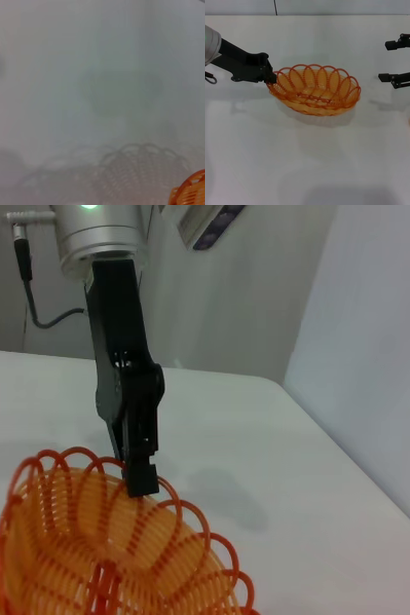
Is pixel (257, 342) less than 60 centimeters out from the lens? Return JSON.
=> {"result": false}
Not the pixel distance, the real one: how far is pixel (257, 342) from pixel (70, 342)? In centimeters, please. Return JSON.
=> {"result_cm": 67.3}
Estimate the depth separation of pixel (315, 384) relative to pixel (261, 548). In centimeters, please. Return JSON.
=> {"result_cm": 30.4}
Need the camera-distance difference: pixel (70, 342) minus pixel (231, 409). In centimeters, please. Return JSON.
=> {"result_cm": 90.8}
